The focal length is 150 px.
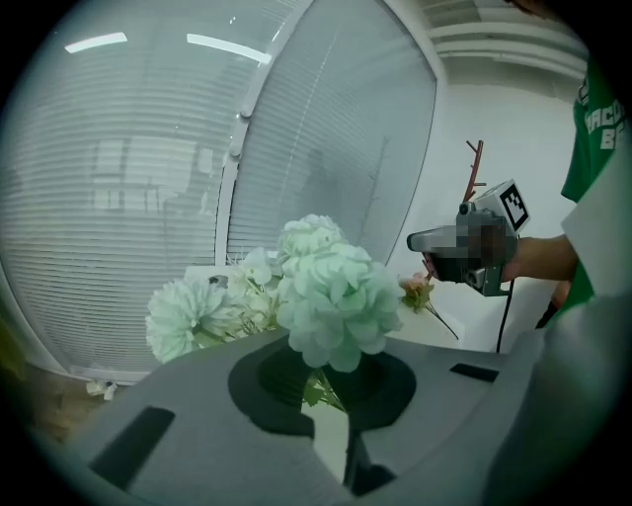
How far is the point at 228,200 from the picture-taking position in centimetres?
35.9

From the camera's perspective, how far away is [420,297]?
0.46 meters

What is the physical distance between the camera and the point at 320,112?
1.290 feet

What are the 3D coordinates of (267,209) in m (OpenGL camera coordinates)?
(-0.154, 0.131, -0.446)

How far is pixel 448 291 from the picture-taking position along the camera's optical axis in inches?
32.21

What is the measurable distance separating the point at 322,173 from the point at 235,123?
12.56 inches

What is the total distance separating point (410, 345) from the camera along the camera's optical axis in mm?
62

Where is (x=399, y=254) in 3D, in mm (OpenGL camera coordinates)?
(637, -30, -1056)

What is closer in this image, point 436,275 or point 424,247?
point 424,247

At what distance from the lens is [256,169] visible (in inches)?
14.88

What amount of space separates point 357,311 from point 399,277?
1.19 metres

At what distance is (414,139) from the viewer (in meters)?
0.71

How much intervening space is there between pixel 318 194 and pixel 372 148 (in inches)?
14.15

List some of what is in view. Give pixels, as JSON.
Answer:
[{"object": "white blooms", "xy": [332, 292]}]

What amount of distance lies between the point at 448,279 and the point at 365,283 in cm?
22.0

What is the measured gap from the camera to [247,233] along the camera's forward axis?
1.442ft

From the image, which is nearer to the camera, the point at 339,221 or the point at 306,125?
the point at 306,125

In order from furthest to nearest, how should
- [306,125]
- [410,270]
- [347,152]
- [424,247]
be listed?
[410,270] > [347,152] > [306,125] > [424,247]
